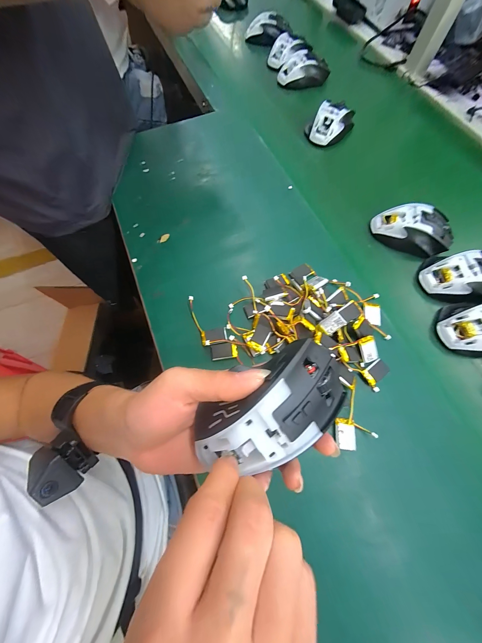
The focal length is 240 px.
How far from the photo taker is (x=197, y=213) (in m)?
0.41

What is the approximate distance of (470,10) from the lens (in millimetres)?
517

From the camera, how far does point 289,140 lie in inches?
19.92

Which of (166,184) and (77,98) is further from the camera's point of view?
(166,184)

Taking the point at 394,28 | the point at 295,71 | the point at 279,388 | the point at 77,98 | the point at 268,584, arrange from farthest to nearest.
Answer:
the point at 394,28, the point at 295,71, the point at 77,98, the point at 279,388, the point at 268,584

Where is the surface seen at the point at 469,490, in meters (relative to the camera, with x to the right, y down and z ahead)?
(0.250, 0.184, 0.265)

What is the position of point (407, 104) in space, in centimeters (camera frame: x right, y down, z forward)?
(41.0, -53.3, 59.4)

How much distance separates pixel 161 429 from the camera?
159mm

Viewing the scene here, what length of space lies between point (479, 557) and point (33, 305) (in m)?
1.63

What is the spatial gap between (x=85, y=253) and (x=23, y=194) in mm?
139

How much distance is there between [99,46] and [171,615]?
1.874 feet

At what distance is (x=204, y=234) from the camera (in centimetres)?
39.4

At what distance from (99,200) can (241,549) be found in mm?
473

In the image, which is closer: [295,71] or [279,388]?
[279,388]

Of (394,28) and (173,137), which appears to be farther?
(394,28)

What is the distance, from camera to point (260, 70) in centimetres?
60.2

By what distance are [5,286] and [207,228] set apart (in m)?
1.41

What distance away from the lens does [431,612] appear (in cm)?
23.6

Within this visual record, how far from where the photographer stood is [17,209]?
36.2cm

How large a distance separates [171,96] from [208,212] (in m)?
0.79

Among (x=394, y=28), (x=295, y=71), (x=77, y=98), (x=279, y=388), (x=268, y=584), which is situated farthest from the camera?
(x=394, y=28)

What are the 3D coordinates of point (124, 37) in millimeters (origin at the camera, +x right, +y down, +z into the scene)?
(-345, -838, 716)

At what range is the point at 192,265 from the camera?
37.0 cm
